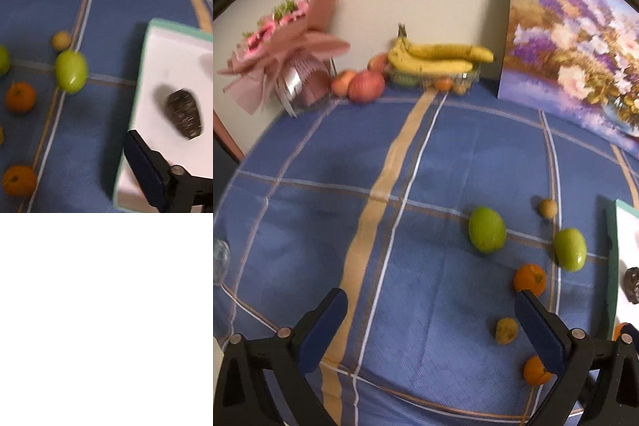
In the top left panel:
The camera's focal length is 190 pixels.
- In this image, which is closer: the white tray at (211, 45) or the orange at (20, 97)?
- Between the white tray at (211, 45) and the orange at (20, 97), the one that comes first in depth is the orange.
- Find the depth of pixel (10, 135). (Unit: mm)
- Along the camera's viewing axis, pixel (10, 135) is 200 mm out.
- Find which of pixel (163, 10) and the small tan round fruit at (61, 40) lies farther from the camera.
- As for pixel (163, 10) and the small tan round fruit at (61, 40), the farther away is pixel (163, 10).
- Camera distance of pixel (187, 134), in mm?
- Looking through the camera, pixel (187, 134) is about 193 mm away.
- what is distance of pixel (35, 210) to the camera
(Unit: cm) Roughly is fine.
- The z-distance from the camera to pixel (35, 210) is 17 cm.
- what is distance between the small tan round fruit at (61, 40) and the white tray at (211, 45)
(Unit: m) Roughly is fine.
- Between the small tan round fruit at (61, 40) and the white tray at (211, 45), the distance is 0.22 m.
